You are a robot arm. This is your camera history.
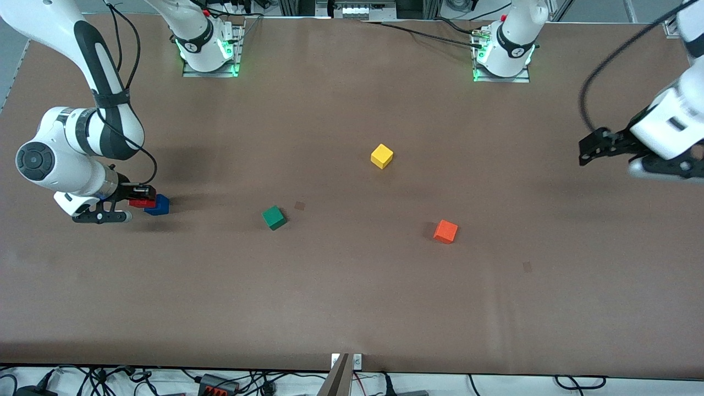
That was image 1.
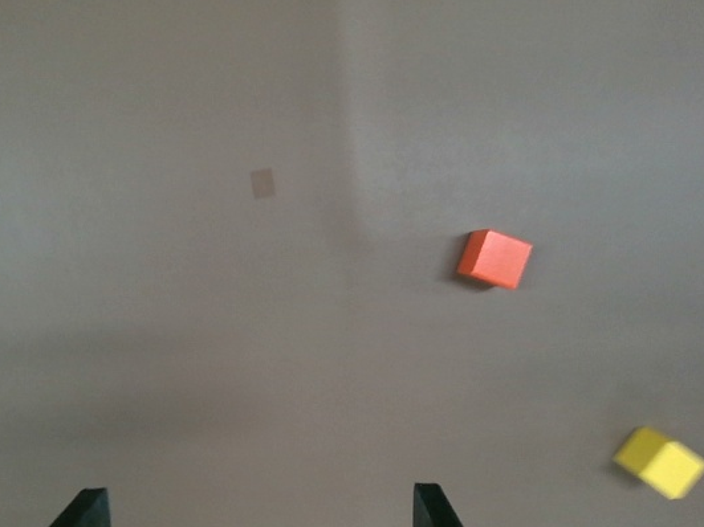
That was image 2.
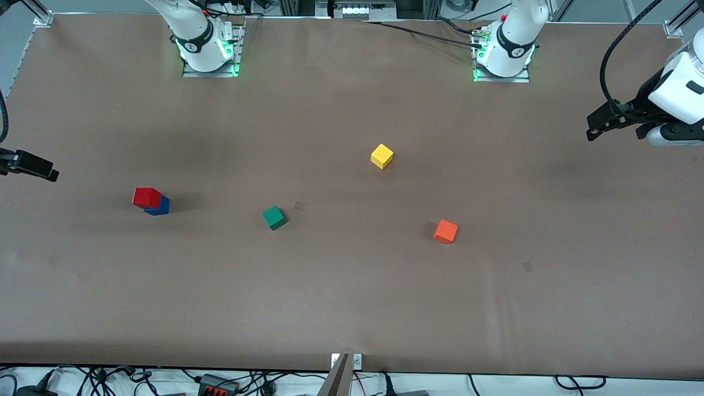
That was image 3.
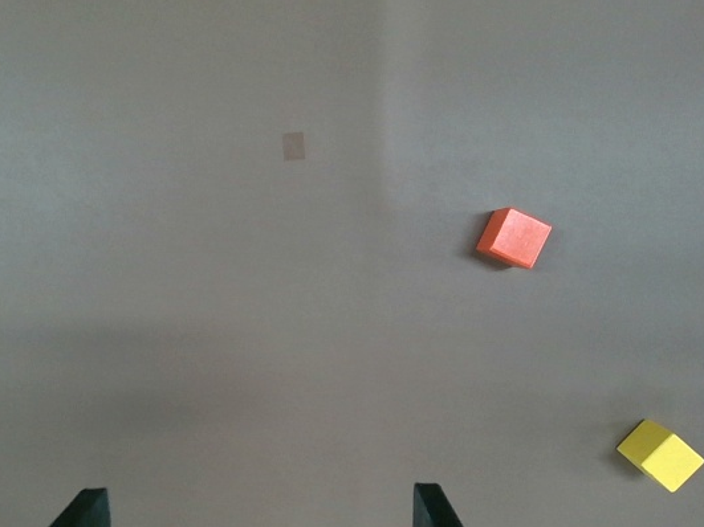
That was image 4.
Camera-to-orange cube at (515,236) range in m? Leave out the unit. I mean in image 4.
0.529
